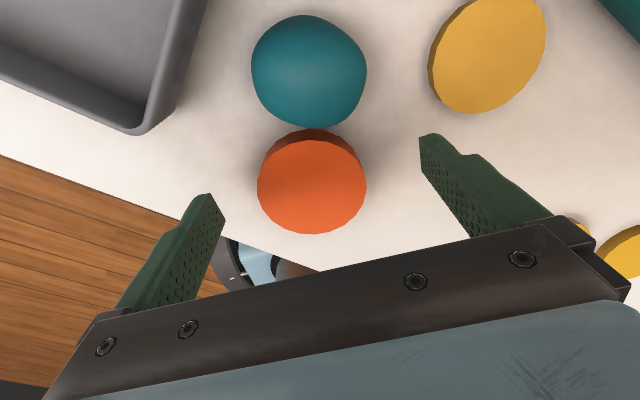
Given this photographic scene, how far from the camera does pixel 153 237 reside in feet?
3.92

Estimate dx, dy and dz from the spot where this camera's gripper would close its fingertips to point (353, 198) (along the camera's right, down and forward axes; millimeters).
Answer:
(23, 9, 23)

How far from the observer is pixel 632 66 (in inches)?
6.20

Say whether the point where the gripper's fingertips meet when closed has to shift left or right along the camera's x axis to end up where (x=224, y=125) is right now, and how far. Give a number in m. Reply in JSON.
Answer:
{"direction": "left", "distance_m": 0.053}

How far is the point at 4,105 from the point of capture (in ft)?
0.51

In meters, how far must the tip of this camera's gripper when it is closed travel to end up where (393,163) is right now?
0.06

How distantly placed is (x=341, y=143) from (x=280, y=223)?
64mm

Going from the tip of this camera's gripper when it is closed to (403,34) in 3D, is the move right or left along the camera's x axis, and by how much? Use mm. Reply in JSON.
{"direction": "right", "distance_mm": 45}

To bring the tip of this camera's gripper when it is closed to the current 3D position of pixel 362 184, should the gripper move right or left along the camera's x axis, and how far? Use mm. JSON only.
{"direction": "right", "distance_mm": 28}

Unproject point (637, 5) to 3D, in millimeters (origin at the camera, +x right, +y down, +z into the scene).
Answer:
(136, -83, 122)

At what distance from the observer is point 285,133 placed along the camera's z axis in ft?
0.56

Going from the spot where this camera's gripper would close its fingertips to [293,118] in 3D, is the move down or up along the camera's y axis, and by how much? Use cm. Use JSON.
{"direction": "up", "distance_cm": 2.9}

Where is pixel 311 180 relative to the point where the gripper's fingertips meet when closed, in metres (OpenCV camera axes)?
(-0.002, -0.002, 0.015)

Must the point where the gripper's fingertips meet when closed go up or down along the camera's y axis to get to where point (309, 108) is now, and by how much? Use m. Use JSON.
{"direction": "up", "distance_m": 0.032}

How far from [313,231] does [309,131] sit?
6.5cm

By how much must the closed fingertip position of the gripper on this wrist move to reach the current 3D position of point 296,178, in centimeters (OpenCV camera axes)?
(-1.1, -0.3, 1.4)

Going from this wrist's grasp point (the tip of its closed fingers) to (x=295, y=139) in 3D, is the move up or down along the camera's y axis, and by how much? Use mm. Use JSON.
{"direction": "up", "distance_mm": 24}

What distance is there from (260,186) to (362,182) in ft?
0.20

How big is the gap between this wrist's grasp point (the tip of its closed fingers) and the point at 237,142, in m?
0.06

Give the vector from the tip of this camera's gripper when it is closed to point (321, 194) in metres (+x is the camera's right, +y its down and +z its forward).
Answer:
(0.004, 0.007, 0.020)
